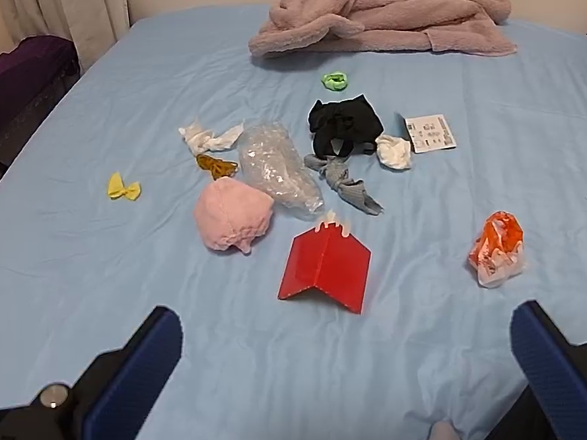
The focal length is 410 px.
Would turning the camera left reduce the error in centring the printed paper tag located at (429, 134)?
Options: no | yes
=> no
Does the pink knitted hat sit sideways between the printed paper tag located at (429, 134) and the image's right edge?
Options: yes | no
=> no
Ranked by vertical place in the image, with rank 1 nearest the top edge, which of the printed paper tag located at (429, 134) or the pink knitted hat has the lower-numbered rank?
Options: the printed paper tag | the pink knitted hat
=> the printed paper tag
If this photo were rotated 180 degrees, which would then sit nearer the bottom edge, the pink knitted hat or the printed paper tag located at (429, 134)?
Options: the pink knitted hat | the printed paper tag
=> the printed paper tag
